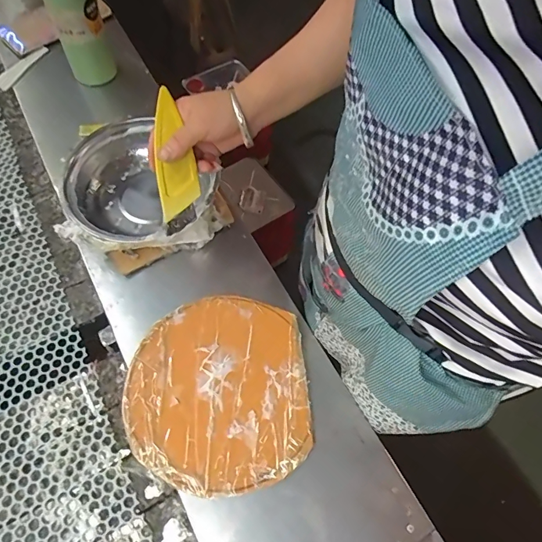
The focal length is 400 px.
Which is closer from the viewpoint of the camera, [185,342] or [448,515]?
[185,342]

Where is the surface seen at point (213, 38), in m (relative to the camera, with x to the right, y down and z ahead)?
(-0.249, -1.000, 1.773)

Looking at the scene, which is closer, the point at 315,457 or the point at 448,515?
the point at 315,457

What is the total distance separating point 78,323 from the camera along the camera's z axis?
571 millimetres

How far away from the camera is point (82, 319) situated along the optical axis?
0.57 metres

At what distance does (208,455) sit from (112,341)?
8.44 inches

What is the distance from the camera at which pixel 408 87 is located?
0.792 ft

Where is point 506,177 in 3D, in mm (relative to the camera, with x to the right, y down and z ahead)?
(108, -43, 188)

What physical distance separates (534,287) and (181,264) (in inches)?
20.32

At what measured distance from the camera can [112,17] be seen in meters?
0.88

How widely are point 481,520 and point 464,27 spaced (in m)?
1.36

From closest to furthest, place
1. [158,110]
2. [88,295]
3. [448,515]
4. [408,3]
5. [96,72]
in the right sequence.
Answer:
[408,3] < [158,110] < [88,295] < [96,72] < [448,515]

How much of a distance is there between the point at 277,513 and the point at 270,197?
0.91 meters

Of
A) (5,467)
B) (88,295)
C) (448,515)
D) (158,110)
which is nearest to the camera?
(158,110)

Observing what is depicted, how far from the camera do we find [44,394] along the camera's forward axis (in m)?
0.53

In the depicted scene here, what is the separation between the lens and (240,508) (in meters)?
0.45

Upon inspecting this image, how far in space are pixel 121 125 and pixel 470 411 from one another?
61.6 cm

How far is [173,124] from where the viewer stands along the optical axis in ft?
1.49

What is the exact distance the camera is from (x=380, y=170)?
27.4 cm

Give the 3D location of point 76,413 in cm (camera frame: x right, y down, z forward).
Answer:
(-25.5, 18.7, 51.5)

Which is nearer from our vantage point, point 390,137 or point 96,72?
point 390,137

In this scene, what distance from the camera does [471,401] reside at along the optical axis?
0.40m

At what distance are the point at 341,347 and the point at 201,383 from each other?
185 millimetres
